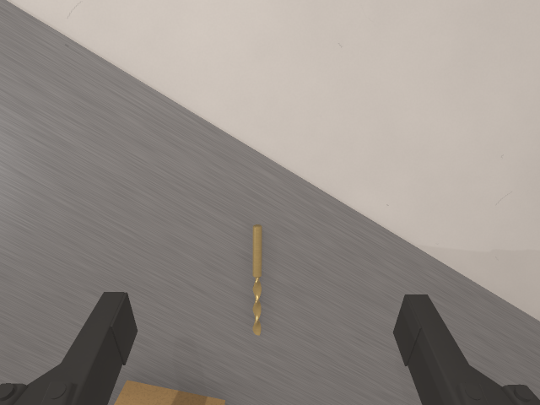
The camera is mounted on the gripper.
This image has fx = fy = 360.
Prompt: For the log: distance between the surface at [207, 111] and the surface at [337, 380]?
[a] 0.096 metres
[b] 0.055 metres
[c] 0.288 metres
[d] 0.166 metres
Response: [d]

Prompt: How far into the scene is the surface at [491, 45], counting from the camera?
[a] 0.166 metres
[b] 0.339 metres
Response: [a]

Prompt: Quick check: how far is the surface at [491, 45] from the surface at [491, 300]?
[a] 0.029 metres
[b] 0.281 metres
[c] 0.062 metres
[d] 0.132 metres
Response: [d]

